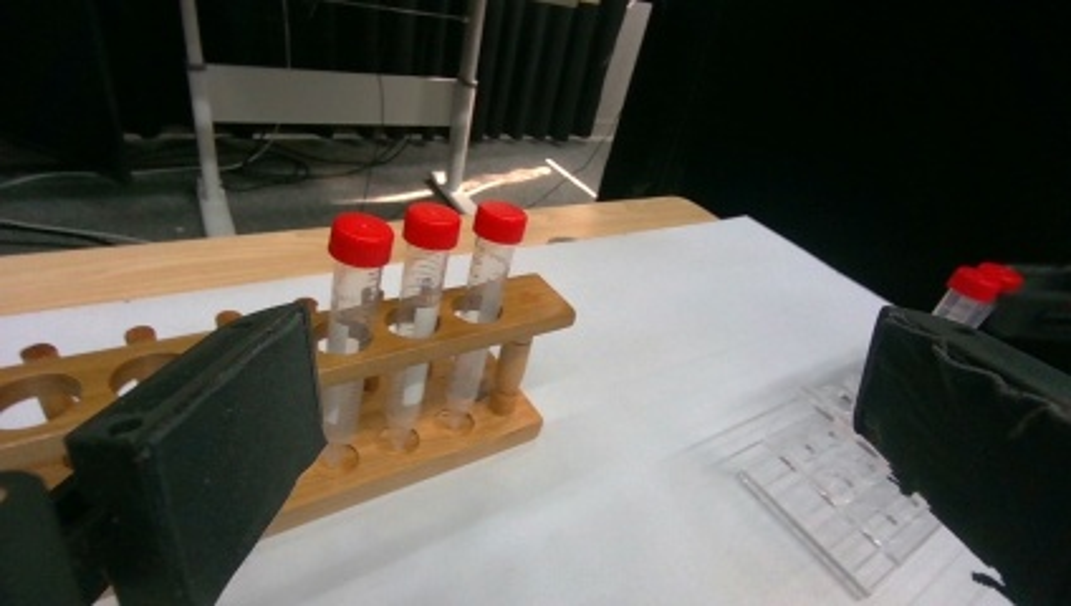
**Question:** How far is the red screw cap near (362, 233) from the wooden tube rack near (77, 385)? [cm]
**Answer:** 9.7 centimetres

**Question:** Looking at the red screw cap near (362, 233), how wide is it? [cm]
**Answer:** 1.9 centimetres

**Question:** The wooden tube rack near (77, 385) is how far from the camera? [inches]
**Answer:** 6.5 inches

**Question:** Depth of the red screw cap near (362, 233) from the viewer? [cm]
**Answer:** 18.4 centimetres

